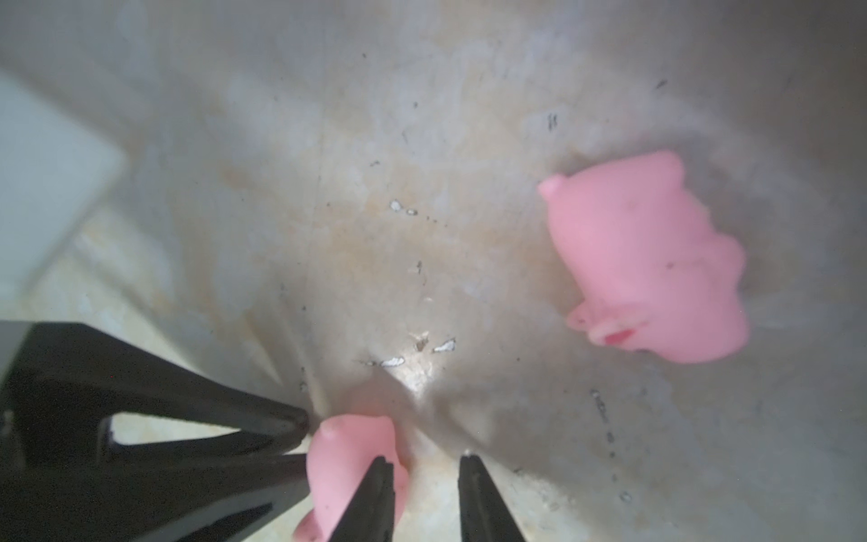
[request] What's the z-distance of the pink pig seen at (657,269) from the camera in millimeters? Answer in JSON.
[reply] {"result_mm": 61}
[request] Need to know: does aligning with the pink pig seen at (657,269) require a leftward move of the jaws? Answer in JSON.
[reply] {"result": false}
